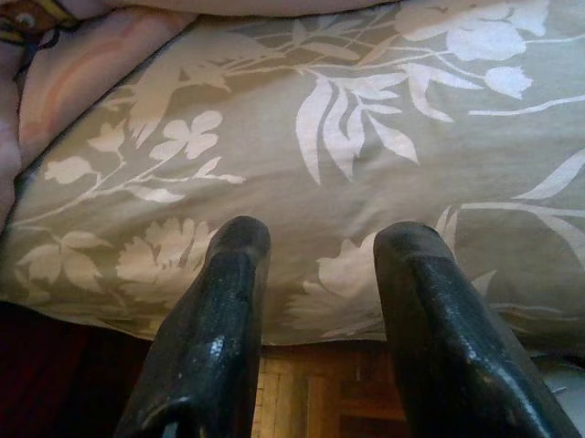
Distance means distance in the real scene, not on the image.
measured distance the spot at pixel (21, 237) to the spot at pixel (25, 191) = 4 cm
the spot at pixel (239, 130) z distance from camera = 27 cm
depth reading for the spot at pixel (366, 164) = 24 cm
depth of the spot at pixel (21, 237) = 29 cm
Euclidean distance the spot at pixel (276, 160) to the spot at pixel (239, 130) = 4 cm
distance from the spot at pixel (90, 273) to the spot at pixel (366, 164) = 22 cm
